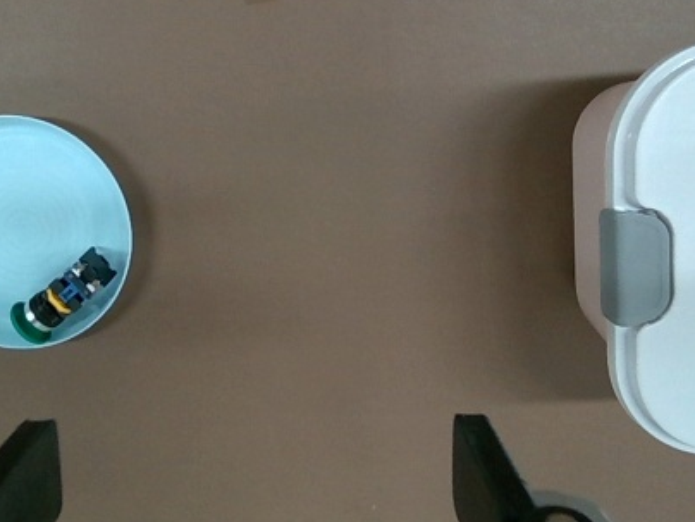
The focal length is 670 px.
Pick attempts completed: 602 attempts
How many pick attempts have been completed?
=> 602 attempts
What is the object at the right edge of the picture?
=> A lidded container
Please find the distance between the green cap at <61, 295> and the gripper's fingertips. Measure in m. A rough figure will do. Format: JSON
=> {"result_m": 0.38}
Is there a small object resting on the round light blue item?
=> Yes, a small object with black, green and yellow parts is resting on it.
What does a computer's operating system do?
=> It manages the computer's hardware and lets other programs run on it.
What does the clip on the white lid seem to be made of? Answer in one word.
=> Plastic
